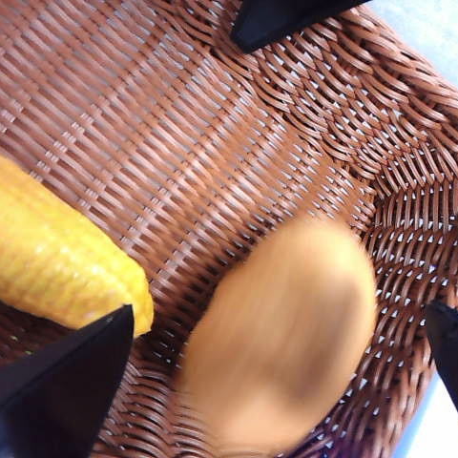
To find the yellow vegetable near (46, 259) in a copy of this photo flipped top-to-bottom, should you look on the right or left?
Left.
Rejecting the object shown lower in the frame, which of the blurred potato near (279, 354) or the yellow vegetable near (46, 259) would be chosen?
The yellow vegetable.
Suppose the picture were reflected as in a mirror. Where would the gripper sit relative to the yellow vegetable near (46, 259), left or right?
Left.
